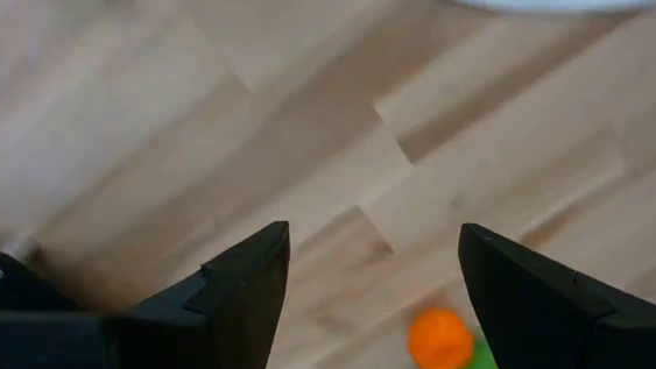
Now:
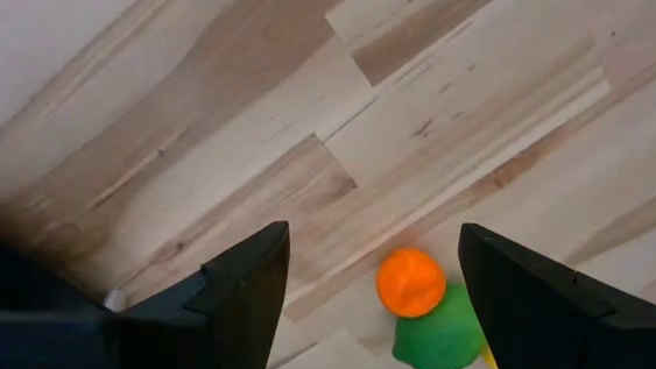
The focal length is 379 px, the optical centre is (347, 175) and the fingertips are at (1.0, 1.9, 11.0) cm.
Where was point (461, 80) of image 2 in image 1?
[491, 160]
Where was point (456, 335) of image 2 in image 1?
out of view
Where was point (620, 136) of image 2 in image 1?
[634, 210]
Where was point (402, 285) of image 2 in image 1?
[432, 344]
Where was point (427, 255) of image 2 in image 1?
[455, 315]
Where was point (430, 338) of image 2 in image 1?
out of view
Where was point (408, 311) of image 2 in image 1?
out of view
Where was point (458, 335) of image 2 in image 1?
out of view
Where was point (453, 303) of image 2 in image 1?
[480, 362]
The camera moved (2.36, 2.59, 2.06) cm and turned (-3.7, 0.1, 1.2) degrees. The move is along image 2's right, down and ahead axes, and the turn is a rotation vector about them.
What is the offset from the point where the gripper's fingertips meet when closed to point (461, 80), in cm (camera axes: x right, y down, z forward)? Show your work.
Same point in image 1: (491, 160)
Lens distortion: small
Corrected for the turn = (491, 160) rotated by (3.7, -0.1, -1.2) degrees = (490, 132)
Parallax in y = 132 - 80 = 52 px
Pixels from centre = 132 - 175 = -43 px
Depth = (focal length * move down - pixels from centre * move ahead) / parallax = (379 * 2.59 - (-43) * 2.06) / 52 = (981.61 - (-88.58)) / 52 = 1070.19 / 52 = 20.6 cm
Right of the camera = (x - centre x) * depth / focal length = (461 - 347) * 20.6 / 379 = 6.2 cm
Down from the camera = (y - centre y) * depth / focal length = (80 - 175) * 20.6 / 379 = -5.2 cm
Offset = (right, down, depth) - fingertips = (6.2, -5.2, 20.6) - (1.0, 1.9, 11.0) = (5.2, -7.1, 9.6) cm
Between the fingers? no
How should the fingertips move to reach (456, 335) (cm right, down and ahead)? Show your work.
Same point in image 1: out of view, so can't triangulate
Depth by eye ~ 22.7 cm
Right of the camera = (x - centre x) * depth / focal length = (456 - 347) * 22.7 / 379 = 6.5 cm
Down from the camera = (y - centre y) * depth / focal length = (335 - 175) * 22.7 / 379 = 9.6 cm
Offset = (right, down, depth) - fingertips = (6.5, 9.6, 22.7) - (1.0, 1.9, 11.0) = (5.5, 7.7, 11.7) cm
Between the fingers? no
